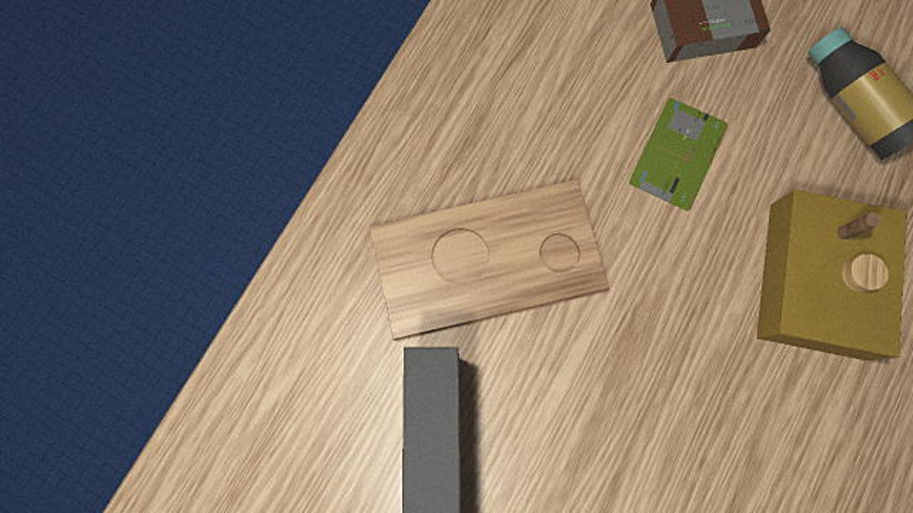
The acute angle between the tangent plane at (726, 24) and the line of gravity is 90°.
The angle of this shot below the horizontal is 77°.
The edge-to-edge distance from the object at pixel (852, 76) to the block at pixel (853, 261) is 48 millimetres.
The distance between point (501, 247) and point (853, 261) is 252 millimetres.
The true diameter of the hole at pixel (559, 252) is 32 millimetres.
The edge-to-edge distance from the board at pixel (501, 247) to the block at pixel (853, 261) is 119 millimetres.
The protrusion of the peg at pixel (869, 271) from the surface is 11 millimetres.
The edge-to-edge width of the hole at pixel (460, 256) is 45 millimetres.
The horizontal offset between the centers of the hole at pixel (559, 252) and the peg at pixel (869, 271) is 215 millimetres.
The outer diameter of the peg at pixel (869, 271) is 26 millimetres.
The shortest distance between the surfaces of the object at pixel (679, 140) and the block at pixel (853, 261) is 56 millimetres.
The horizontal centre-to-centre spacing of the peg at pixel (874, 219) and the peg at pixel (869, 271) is 32 millimetres.
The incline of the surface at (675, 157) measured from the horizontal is 0°.
